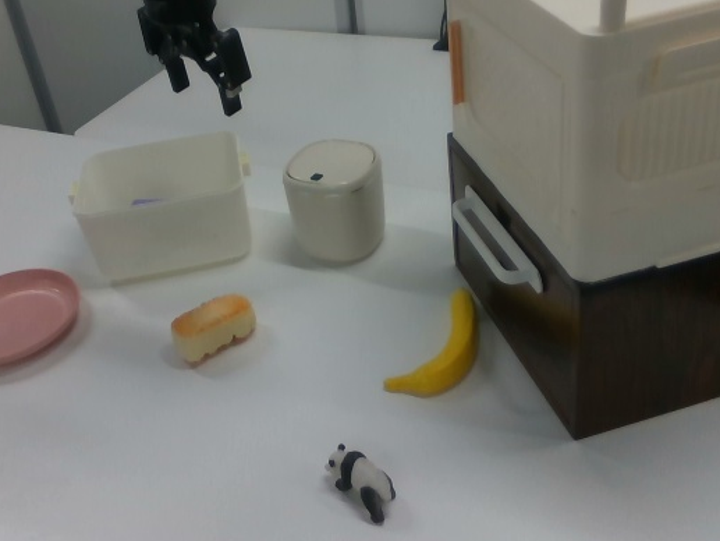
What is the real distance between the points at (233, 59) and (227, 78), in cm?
2.3
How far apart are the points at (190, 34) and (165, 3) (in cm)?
5.0
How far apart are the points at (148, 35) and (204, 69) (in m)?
0.099
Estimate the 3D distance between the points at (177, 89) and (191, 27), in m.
0.121
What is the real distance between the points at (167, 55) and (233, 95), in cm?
9.2
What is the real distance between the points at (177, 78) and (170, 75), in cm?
1.1
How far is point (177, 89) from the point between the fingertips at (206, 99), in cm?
4.4
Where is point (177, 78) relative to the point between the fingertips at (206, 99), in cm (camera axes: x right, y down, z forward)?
-3.6, -2.6, 1.2
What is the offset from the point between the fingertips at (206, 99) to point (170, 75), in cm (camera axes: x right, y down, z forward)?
-4.3, -2.8, 0.4
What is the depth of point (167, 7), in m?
0.859
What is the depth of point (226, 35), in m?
0.872
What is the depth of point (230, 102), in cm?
93.0
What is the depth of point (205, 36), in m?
0.886
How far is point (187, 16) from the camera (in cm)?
86.7
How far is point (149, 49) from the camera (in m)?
0.974
